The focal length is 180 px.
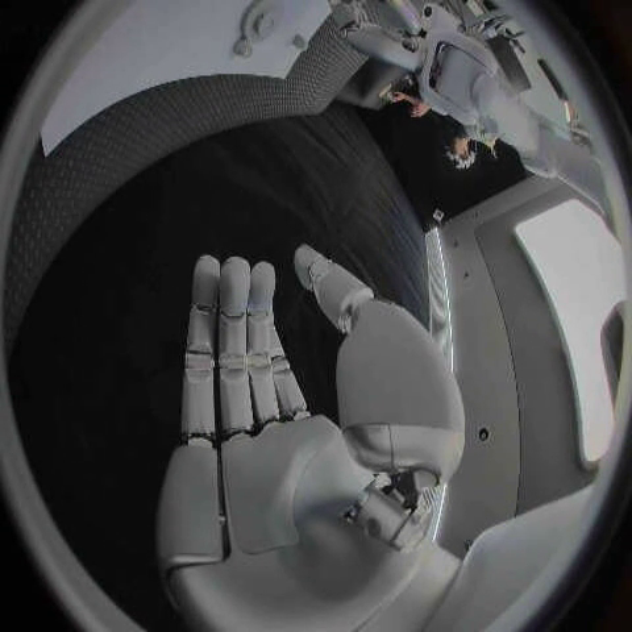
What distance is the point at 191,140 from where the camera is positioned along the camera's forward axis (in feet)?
0.621
